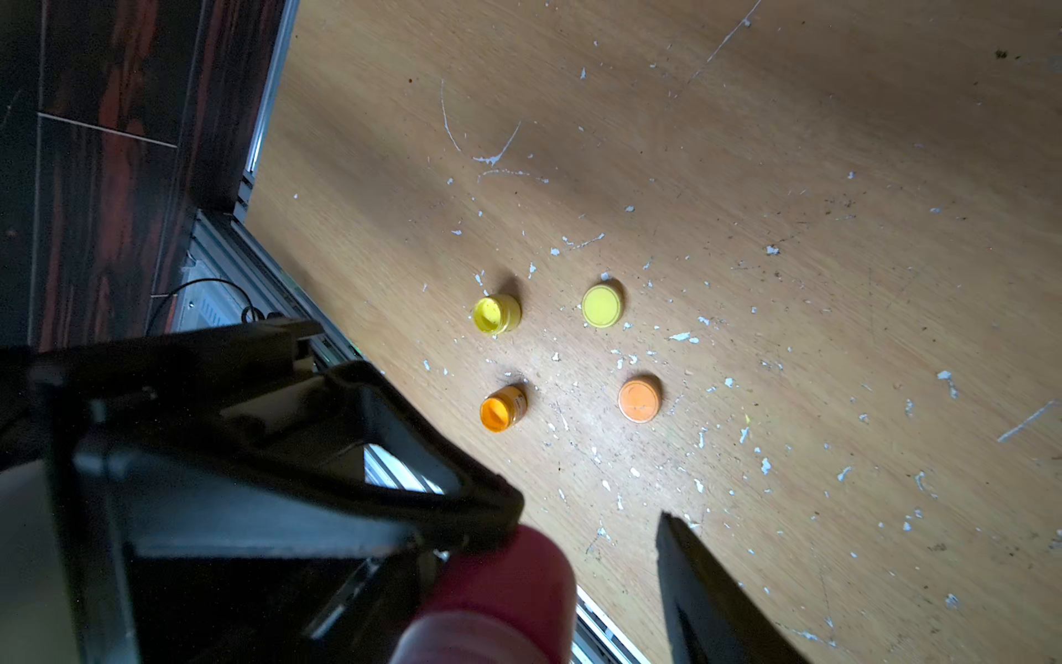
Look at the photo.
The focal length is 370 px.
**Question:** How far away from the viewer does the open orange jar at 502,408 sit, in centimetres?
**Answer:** About 32.3 cm

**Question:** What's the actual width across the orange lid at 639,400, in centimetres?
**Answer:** About 3.4 cm

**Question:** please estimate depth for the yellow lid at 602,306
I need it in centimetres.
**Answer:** About 29.6 cm

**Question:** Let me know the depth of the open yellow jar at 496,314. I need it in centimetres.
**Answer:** About 32.5 cm

